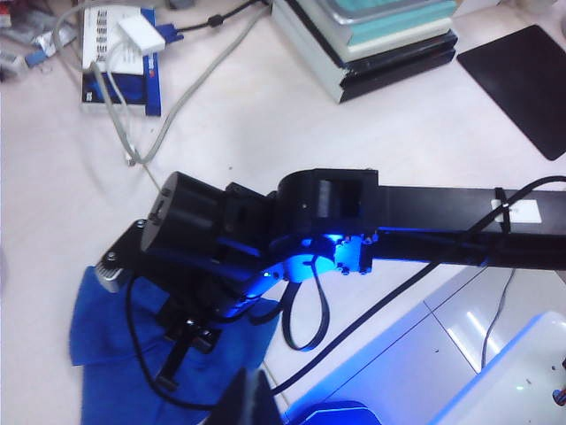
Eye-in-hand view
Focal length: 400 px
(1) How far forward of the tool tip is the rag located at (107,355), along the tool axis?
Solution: About 219 millimetres.
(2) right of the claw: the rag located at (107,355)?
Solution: no
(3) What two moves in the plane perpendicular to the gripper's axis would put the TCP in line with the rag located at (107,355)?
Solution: 176 millimetres left; 241 millimetres down.
